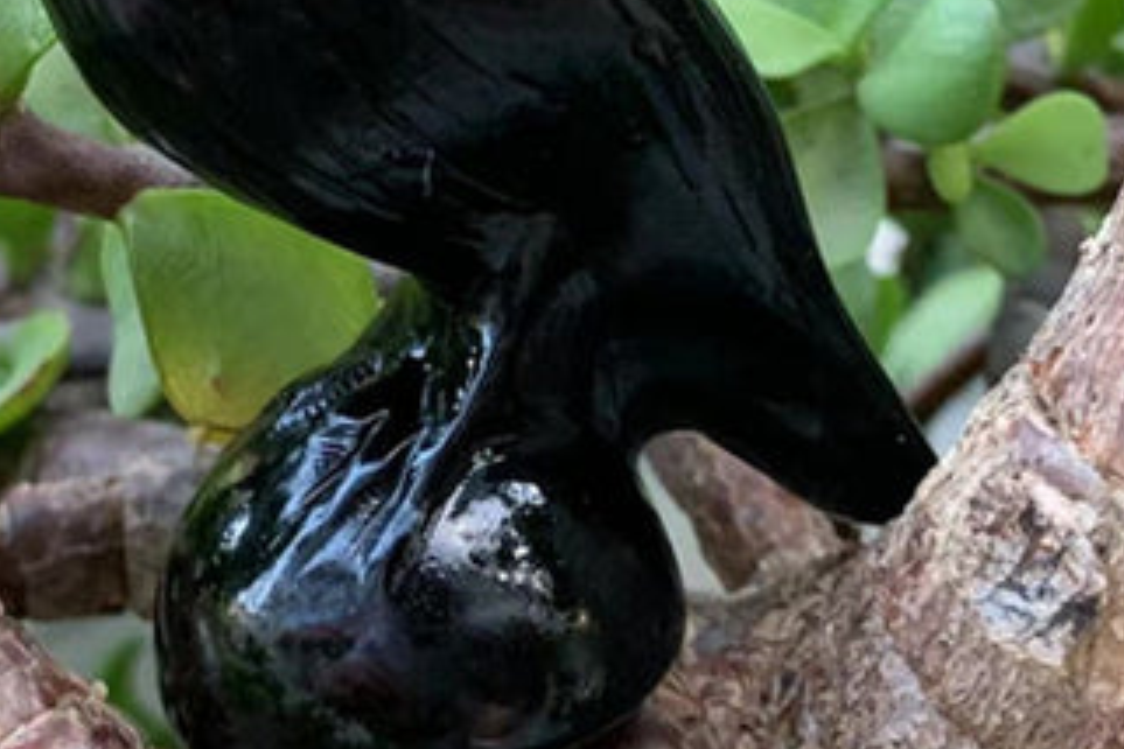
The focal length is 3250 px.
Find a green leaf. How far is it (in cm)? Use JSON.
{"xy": [236, 302], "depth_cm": 15.8}
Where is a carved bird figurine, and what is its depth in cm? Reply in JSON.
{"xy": [400, 134], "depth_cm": 13.9}
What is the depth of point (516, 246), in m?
0.144
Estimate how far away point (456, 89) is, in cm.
13.9
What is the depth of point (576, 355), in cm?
14.6
